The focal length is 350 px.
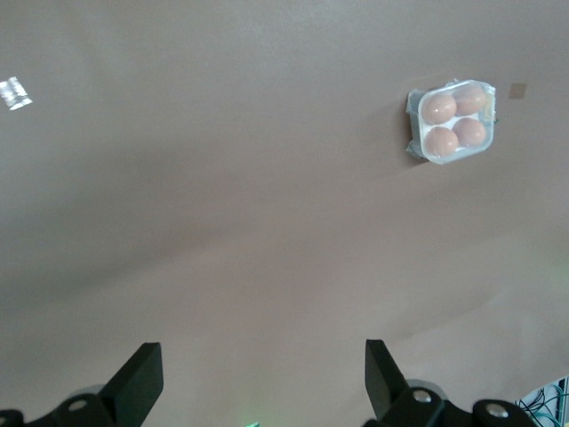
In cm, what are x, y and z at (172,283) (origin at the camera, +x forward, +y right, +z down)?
(51.2, -17.2, 9.8)

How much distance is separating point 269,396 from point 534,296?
585mm

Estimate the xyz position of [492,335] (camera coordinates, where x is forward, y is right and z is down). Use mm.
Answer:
(731, 439, 254)

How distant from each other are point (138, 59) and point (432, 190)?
0.47m

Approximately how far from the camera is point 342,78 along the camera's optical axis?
470 millimetres

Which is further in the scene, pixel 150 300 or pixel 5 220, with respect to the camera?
pixel 150 300

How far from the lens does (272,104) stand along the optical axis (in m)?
0.46

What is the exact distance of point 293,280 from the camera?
1.846 ft

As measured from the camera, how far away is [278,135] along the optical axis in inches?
18.71

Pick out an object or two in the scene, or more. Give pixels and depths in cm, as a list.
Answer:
- box (452, 121): 49.8 cm

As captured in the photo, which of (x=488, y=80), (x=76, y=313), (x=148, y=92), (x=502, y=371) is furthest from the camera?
(x=502, y=371)

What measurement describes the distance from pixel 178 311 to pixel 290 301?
179 millimetres

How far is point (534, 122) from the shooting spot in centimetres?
57.1

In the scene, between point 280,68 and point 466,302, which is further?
point 466,302

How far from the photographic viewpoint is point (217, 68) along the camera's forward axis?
1.406ft

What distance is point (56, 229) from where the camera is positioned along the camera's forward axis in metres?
0.45

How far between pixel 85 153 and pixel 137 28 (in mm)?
162

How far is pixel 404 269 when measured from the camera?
24.02 inches
